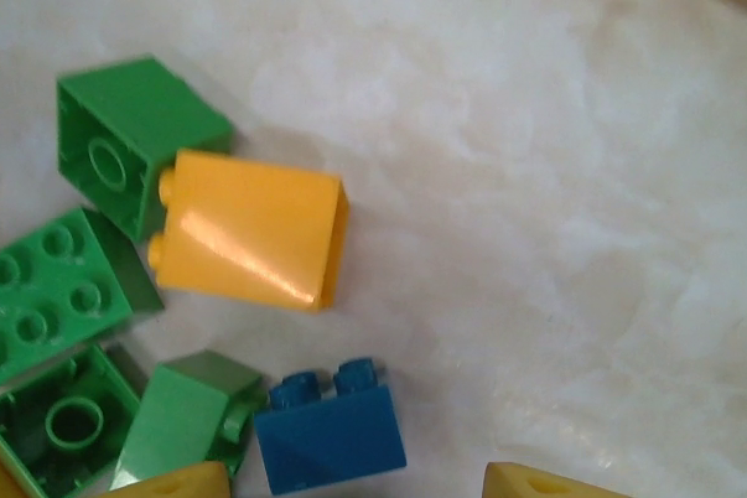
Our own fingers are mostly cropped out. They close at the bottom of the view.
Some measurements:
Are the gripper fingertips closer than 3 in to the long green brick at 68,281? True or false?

false

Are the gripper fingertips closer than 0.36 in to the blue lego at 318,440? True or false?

false

